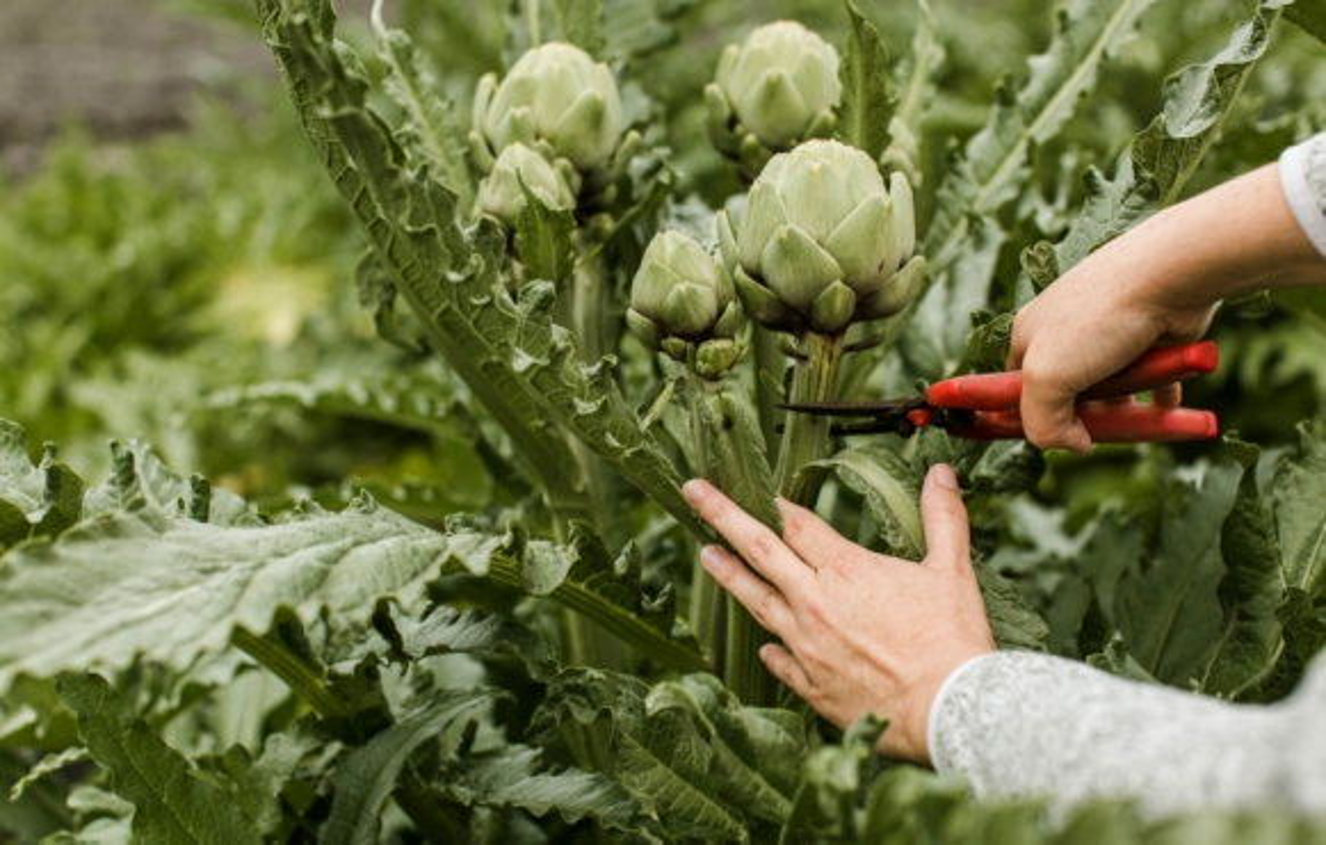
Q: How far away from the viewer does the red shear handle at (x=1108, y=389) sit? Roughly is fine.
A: 88 cm
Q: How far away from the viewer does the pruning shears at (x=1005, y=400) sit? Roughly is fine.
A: 89 cm
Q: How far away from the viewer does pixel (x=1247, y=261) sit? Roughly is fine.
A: 82 cm
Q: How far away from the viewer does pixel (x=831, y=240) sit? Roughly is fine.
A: 86 cm
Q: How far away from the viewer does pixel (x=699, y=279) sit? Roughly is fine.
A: 87 cm
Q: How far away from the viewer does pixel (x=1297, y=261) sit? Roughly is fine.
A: 82 cm
